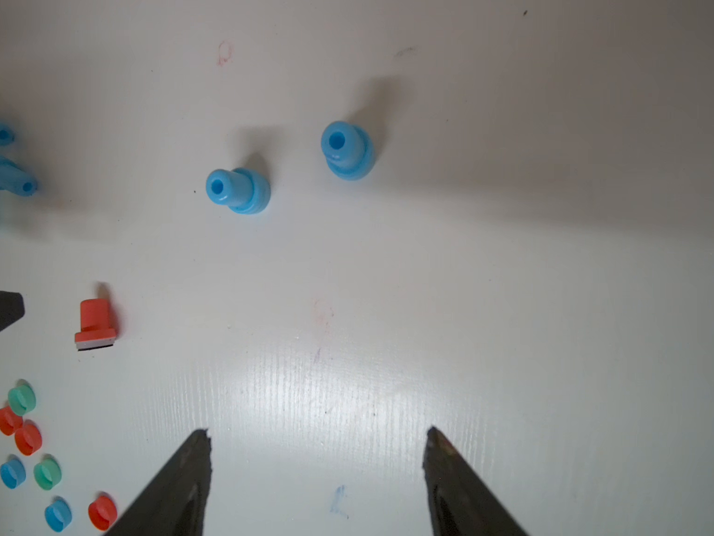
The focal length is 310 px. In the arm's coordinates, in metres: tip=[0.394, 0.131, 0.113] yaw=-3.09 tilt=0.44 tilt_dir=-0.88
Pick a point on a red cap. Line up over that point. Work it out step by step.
Red cap: at (103, 511)
Going straight down, the gripper lands at: (364, 341)
Offset right in the picture ≈ -0.236 m
Offset up in the picture ≈ -0.173 m
Picture right, in the arm's axes = (cos(yaw), sin(yaw)) = (cos(-3.09), sin(-3.09)) = (-0.999, -0.052)
Picture up, in the arm's axes = (-sin(yaw), cos(yaw)) = (0.052, -0.999)
Move = offset right · picture right + offset up · picture up = -0.236 · (-0.999, -0.052) + (-0.173) · (0.052, -0.999) = (0.227, 0.185) m
Target = tip + move = (0.394, 0.131) + (0.227, 0.185) = (0.621, 0.316) m
Distance to move = √(0.227² + 0.185²) = 0.293 m
Lined up already (within 0.02 m)? 0.293 ≥ 0.02, so no
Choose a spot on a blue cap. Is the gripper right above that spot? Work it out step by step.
Blue cap: at (13, 472)
Going straight down, the gripper lands at: (364, 341)
Offset right in the picture ≈ -0.346 m
Offset up in the picture ≈ -0.158 m
Picture right, in the arm's axes = (cos(yaw), sin(yaw)) = (cos(-3.09), sin(-3.09)) = (-0.999, -0.052)
Picture up, in the arm's axes = (-sin(yaw), cos(yaw)) = (0.052, -0.999)
Move = offset right · picture right + offset up · picture up = -0.346 · (-0.999, -0.052) + (-0.158) · (0.052, -0.999) = (0.337, 0.176) m
Target = tip + move = (0.394, 0.131) + (0.337, 0.176) = (0.731, 0.307) m
Distance to move = √(0.337² + 0.176²) = 0.380 m
Lined up (within 0.02 m)? 0.380 ≥ 0.02, so no
